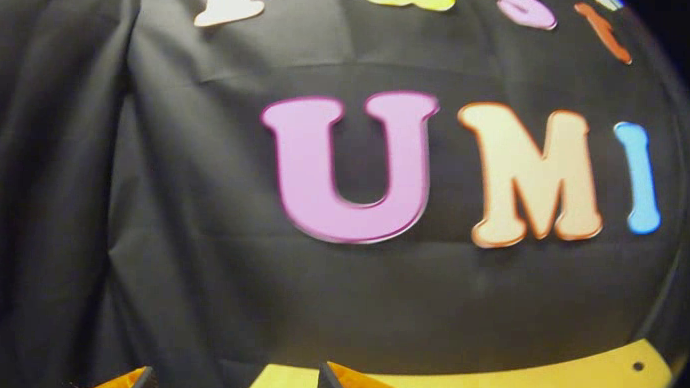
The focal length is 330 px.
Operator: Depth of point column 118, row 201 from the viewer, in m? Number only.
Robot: 0.597
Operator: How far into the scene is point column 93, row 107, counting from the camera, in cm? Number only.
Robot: 53.1
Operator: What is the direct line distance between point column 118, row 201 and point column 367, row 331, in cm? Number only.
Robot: 64.9
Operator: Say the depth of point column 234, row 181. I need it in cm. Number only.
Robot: 60.5
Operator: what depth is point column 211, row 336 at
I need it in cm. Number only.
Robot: 64.5
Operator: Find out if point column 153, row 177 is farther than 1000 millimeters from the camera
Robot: No
